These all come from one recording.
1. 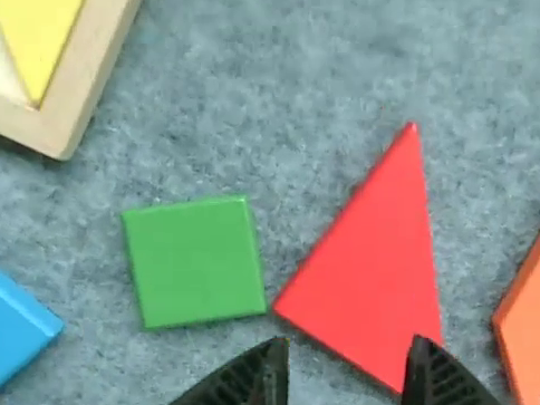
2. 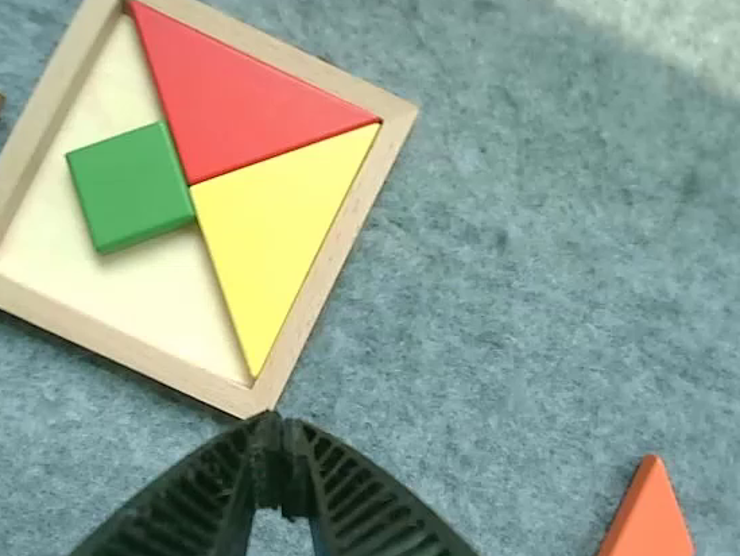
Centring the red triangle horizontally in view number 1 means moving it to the left.
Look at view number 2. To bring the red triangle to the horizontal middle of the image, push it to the right.
